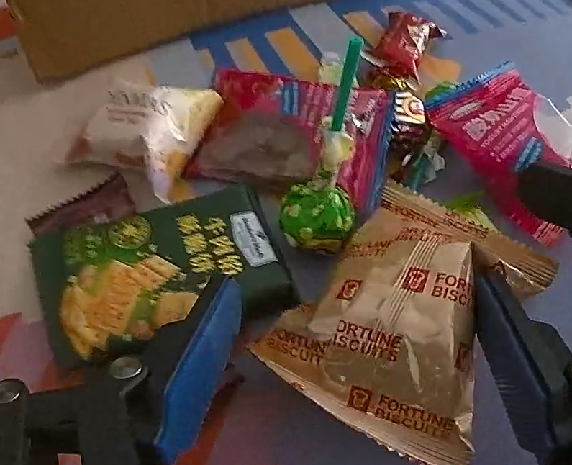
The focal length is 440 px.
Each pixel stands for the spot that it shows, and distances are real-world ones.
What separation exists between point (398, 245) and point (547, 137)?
3.32 inches

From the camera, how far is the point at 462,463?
8.3 cm

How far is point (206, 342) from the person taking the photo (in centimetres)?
9.3

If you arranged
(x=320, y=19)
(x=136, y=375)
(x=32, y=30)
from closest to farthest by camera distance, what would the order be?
(x=136, y=375)
(x=32, y=30)
(x=320, y=19)

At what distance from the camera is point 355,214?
15.3 centimetres

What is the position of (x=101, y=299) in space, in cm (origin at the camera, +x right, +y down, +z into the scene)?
(-5.8, 2.2, 13.0)

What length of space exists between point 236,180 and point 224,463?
0.105 meters

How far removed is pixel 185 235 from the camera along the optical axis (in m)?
0.145

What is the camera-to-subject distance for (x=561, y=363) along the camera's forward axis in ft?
0.232

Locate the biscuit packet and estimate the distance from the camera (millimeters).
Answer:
(396, 341), 98 millimeters

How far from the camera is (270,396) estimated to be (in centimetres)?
13.4

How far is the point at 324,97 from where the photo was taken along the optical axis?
0.176 metres

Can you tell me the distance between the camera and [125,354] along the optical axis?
0.126 meters

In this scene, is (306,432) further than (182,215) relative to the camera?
No

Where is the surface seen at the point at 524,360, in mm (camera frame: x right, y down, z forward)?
(45, 27, 74)

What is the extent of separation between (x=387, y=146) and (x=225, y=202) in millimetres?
66

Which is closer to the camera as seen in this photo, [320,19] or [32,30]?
[32,30]
